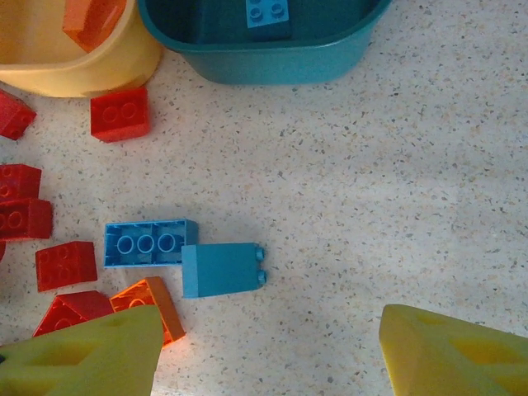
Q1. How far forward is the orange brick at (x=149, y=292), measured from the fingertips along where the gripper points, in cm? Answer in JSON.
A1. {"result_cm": 10.5}

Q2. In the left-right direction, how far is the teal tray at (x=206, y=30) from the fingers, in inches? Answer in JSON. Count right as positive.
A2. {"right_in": -2.0}

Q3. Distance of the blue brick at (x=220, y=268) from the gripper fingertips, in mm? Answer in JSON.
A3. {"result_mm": 112}

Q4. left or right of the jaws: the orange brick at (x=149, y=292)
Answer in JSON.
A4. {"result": "left"}

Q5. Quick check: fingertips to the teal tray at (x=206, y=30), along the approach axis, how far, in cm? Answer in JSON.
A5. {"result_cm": 23.8}

